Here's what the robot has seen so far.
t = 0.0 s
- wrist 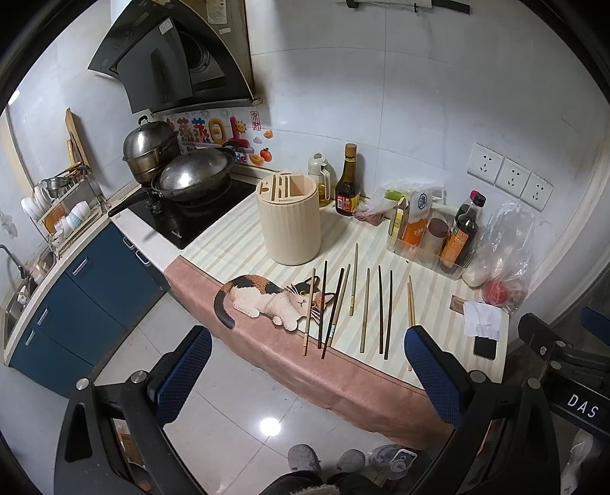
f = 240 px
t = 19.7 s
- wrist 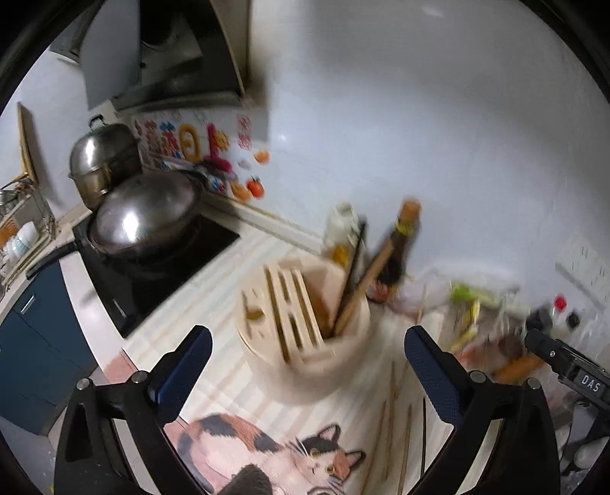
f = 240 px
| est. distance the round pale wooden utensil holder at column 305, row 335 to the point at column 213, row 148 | 58.0 centimeters |
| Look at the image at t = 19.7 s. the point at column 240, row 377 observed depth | 35.8 centimeters |
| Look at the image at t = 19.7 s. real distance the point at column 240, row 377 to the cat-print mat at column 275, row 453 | 14.9 centimeters |
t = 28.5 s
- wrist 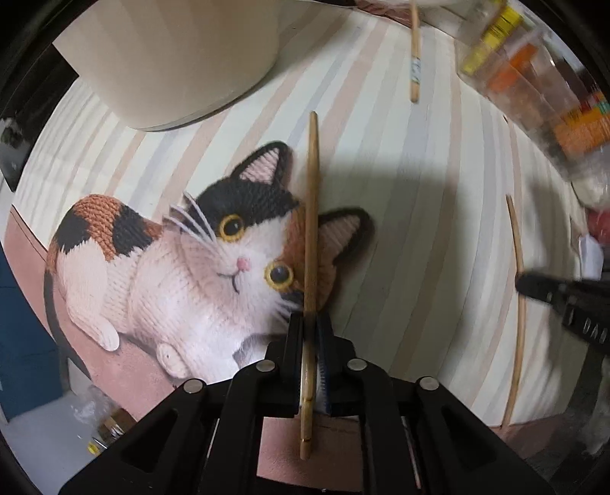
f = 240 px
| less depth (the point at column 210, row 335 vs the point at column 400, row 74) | the point at column 210, row 335 |
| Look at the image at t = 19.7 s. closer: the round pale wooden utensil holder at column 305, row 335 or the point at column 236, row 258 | the round pale wooden utensil holder at column 305, row 335 |
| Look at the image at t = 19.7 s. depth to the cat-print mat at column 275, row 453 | 26.8 centimeters |
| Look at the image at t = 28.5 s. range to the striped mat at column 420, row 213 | 13.7 centimeters |
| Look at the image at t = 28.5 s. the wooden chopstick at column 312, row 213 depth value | 13.3 centimeters |
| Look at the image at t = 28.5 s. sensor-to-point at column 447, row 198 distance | 14.0 centimeters |
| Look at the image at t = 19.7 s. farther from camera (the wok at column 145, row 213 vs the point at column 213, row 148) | the point at column 213, row 148 |
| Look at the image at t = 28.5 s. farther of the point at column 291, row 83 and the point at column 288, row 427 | the point at column 291, row 83 |
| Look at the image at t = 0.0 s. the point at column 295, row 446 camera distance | 86.6 centimeters |
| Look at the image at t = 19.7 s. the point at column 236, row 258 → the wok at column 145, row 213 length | 24.9 centimeters |
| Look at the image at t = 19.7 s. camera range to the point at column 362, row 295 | 24.5 centimeters |
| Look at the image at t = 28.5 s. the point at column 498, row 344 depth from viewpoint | 13.2 centimeters |
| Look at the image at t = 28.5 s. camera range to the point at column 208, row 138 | 13.5 centimeters |
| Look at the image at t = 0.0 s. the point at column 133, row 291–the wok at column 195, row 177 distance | 103.9 centimeters |
